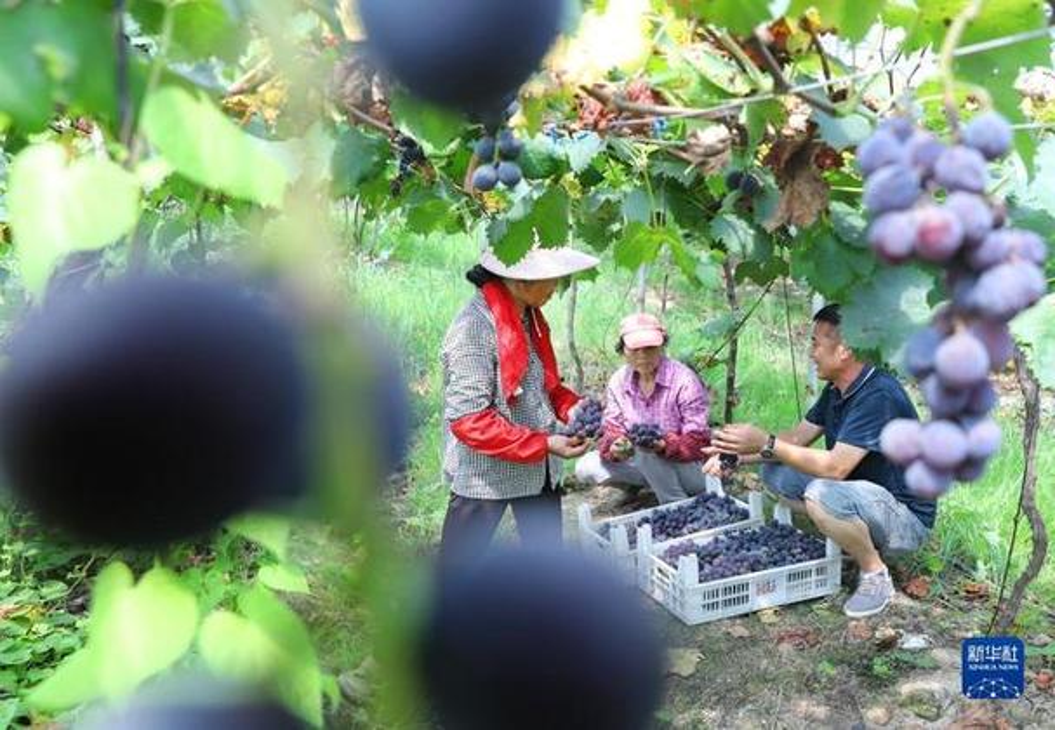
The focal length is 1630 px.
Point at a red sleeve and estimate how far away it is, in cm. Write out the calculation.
Location: (501, 437)
Opposite edges: (452, 423), (548, 452)
Span in the image = sqrt((548 - 452)**2 + (452 - 423)**2) = 100 px
True span ~ 29.4 cm
Depth = focal length * true span / span in the image = 1630 * 29.4 / 100 = 479.2 cm
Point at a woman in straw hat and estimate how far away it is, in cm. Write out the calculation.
Location: (504, 404)
Opposite edges: (477, 553), (518, 261)
Span in the image = sqrt((518 - 477)**2 + (553 - 261)**2) = 295 px
True span ~ 87.4 cm
Depth = focal length * true span / span in the image = 1630 * 87.4 / 295 = 482.9 cm
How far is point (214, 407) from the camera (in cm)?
204.1
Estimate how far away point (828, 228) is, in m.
3.088
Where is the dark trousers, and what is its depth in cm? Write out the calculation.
Location: (487, 517)
Opposite edges: (444, 532), (560, 511)
Span in the image = sqrt((560 - 444)**2 + (532 - 511)**2) = 118 px
True span ~ 34.8 cm
Depth = focal length * true span / span in the image = 1630 * 34.8 / 118 = 480.7 cm
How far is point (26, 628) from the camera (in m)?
4.994
